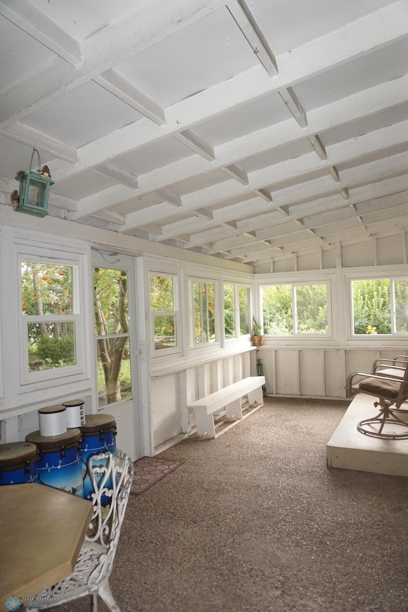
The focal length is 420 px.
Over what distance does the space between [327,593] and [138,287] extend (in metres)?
3.20

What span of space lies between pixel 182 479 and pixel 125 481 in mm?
2184

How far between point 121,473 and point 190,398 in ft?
11.7

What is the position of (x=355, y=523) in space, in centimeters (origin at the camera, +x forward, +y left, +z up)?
(301, -109, -157)

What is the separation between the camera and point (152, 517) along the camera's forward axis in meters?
3.19

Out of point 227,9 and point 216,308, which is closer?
point 227,9

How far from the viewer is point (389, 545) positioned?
272 centimetres

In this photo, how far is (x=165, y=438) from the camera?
4945mm

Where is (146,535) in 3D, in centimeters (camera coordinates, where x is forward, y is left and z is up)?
(293, 40, -161)

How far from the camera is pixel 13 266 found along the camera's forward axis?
9.91ft

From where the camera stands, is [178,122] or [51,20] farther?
[178,122]

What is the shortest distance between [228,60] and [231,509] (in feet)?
10.1

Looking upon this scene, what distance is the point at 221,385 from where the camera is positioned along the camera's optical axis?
6.38 metres

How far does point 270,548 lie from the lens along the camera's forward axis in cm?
272

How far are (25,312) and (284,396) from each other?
5.27 meters

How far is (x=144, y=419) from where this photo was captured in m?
4.54

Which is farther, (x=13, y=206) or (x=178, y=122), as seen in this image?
(x=13, y=206)

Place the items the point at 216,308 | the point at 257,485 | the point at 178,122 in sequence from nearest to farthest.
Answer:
the point at 178,122 < the point at 257,485 < the point at 216,308

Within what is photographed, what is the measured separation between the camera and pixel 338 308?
7.01m

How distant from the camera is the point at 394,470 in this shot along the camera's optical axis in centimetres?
386

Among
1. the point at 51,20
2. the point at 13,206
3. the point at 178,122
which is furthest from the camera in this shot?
the point at 13,206

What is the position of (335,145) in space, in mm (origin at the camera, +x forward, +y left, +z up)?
(3266, -1030, 1254)

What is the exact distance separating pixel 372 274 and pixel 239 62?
545cm
